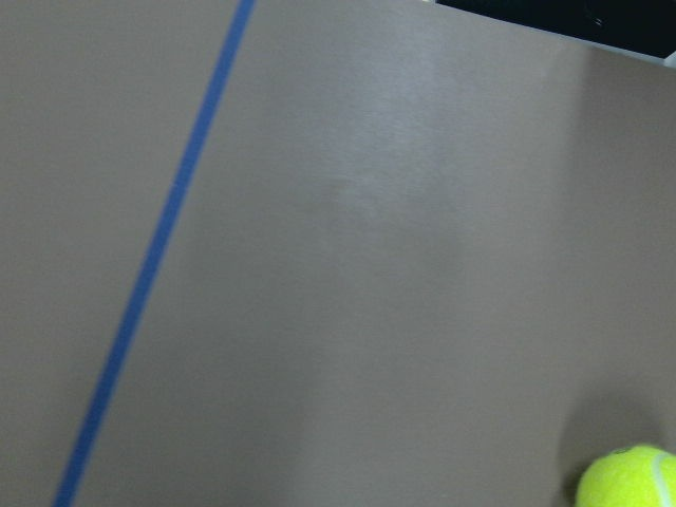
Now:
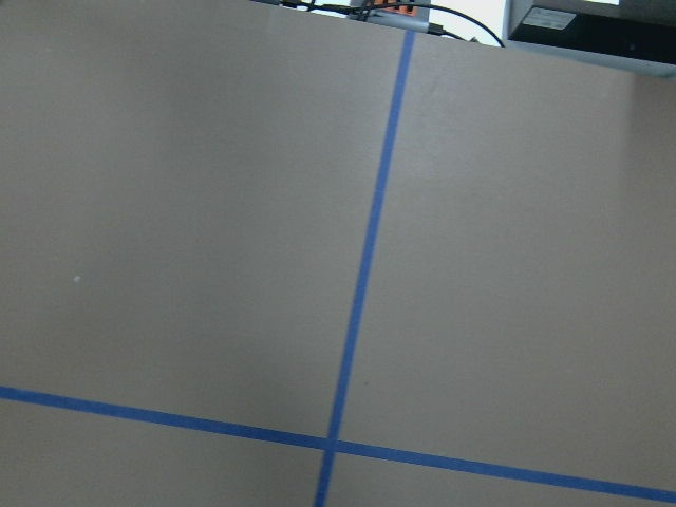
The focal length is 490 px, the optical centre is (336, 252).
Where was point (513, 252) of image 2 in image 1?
[425, 300]
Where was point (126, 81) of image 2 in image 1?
out of view
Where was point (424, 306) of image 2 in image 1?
[284, 374]
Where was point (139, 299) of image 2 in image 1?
out of view
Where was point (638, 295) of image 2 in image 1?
[604, 373]
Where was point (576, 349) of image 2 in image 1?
[507, 450]
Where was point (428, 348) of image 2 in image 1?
[284, 437]
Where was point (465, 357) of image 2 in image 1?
[339, 454]
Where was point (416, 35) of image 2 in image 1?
out of view
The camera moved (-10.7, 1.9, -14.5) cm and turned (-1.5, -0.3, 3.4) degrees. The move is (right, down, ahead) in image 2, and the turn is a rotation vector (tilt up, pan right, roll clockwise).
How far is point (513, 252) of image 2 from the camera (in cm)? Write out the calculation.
In image 1: (425, 300)
Lens distortion: small
Corrected for the turn = (425, 300) rotated by (1.5, 0.3, -3.4) degrees = (430, 282)
Disparity in x = 430 − 513 = -83 px
Pixels from centre = 430 − 336 = 94 px
Depth = (focal length × move right − pixels from centre × move ahead) / disparity = (490 × (-10.7) − 94 × (-14.5)) / (-83) = (-5243 − (-1363)) / (-83) = -3880 / (-83) = 46.7 cm
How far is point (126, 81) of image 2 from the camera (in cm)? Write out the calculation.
In image 1: out of view, so can't triangulate
Depth by eye ≈ 46.3 cm
